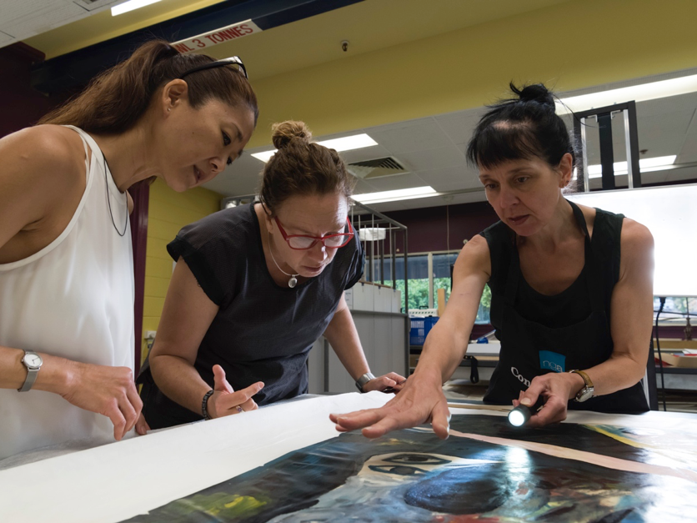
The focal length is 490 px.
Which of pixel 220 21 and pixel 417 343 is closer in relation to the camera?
pixel 220 21

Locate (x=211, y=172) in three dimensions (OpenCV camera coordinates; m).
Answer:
(-0.30, -0.19, 1.07)

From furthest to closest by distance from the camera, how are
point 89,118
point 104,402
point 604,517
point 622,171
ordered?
point 622,171 → point 89,118 → point 104,402 → point 604,517

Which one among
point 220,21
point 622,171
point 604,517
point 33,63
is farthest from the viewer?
point 622,171

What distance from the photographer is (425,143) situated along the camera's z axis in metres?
4.85

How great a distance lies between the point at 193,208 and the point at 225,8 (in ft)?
10.4

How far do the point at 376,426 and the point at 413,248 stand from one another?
7467 millimetres

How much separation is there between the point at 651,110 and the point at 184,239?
4407mm

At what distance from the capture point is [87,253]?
86 centimetres

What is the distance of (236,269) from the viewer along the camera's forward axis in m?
1.17

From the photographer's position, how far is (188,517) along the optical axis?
1.66 ft

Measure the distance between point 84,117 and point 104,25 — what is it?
372 centimetres

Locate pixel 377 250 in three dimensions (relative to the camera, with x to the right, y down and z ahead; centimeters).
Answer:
(40, -15, 690)

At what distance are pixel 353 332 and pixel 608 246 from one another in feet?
2.46

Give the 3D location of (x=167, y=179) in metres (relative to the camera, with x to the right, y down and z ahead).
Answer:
(-0.38, -0.17, 1.04)

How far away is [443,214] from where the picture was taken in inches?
310

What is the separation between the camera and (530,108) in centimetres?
112

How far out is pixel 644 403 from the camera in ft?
3.89

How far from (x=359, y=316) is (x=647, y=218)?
2.54 metres

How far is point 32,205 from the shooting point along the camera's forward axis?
2.44 feet

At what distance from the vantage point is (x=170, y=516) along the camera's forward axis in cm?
51

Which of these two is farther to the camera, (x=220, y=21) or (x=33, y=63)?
(x=33, y=63)

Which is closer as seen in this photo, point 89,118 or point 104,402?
point 104,402
